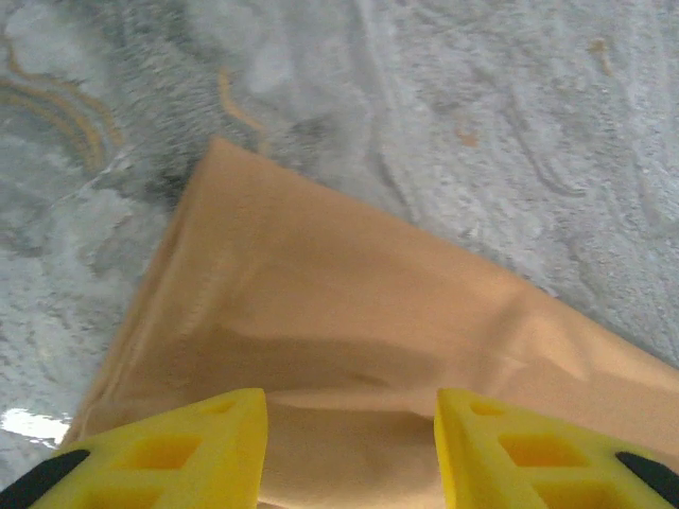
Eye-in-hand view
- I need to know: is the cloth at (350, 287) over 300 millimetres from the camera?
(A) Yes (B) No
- (B)
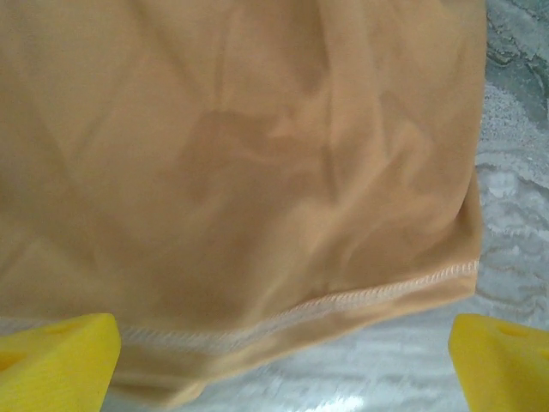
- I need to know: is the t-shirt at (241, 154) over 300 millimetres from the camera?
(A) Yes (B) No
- (B)
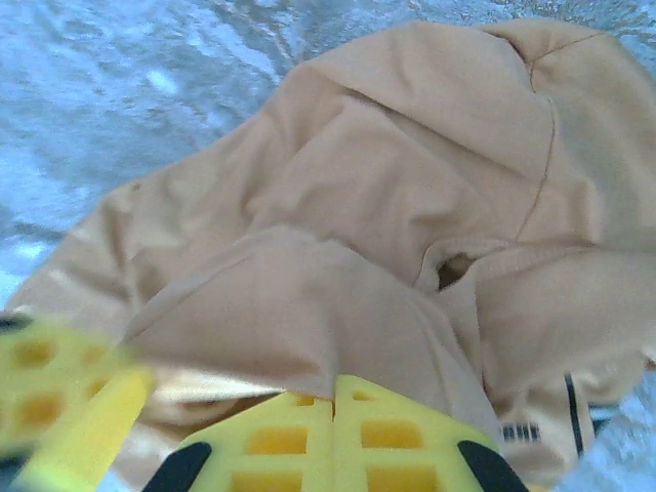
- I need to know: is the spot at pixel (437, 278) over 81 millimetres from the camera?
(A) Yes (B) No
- (A)
